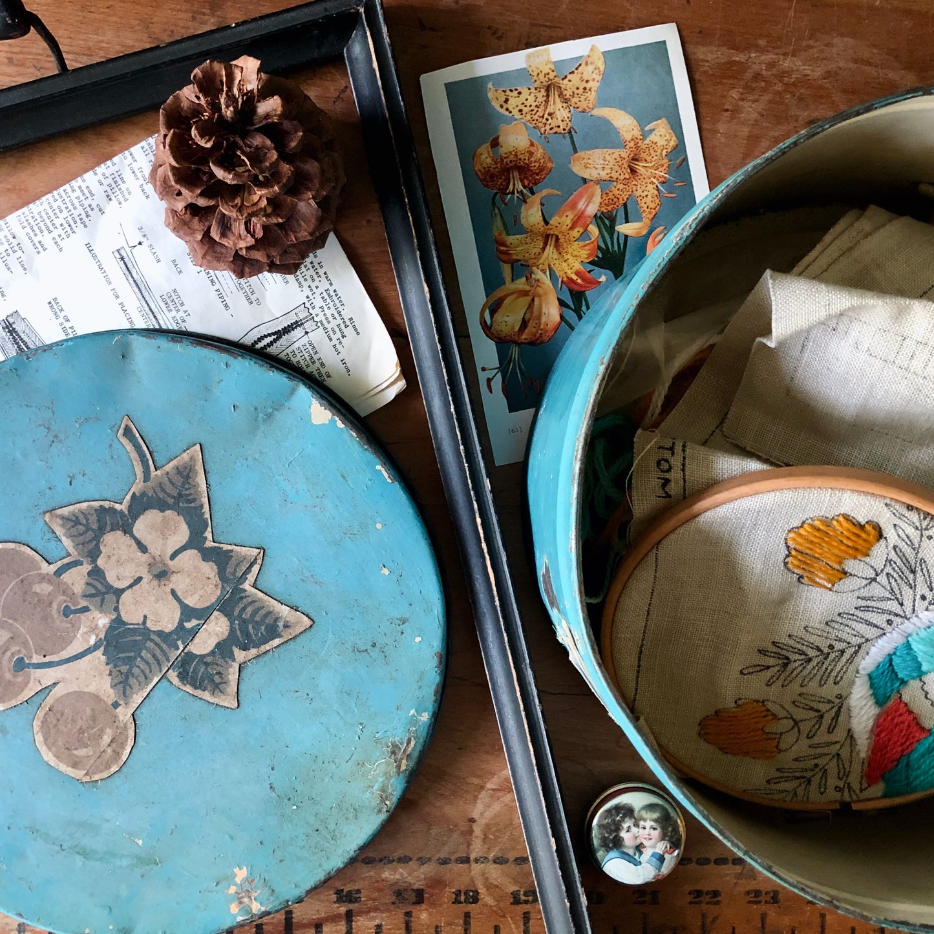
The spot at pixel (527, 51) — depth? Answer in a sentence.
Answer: The camera is 48.6 cm from the spot at pixel (527, 51).
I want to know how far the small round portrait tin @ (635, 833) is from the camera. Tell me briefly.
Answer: Approximately 46.8 cm.
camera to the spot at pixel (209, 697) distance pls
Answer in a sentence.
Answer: It's 45.2 cm away.
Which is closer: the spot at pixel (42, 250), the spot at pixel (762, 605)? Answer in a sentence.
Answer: That would be the spot at pixel (762, 605).
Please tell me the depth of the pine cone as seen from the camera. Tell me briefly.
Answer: Maybe 41.4 cm.
